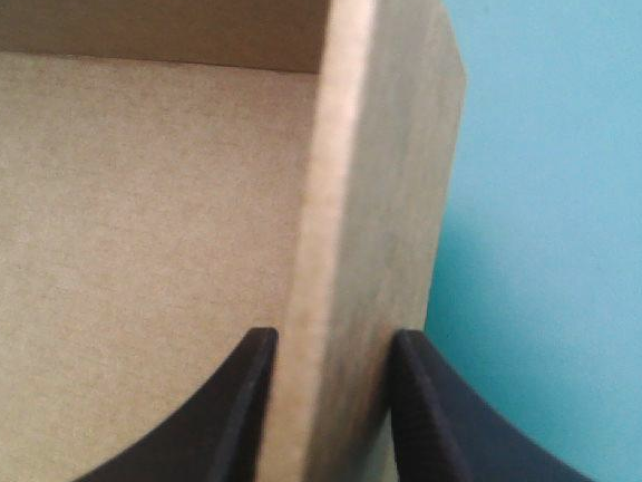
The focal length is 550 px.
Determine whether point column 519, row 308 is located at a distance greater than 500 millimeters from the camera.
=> Nope
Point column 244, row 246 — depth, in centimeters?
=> Approximately 16.7 centimeters
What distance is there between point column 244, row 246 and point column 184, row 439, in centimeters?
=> Approximately 9.3 centimeters
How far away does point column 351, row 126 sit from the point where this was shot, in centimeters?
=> Approximately 6.8 centimeters
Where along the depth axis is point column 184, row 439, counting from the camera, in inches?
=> Approximately 3.1 inches
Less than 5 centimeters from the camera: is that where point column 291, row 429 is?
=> Nope
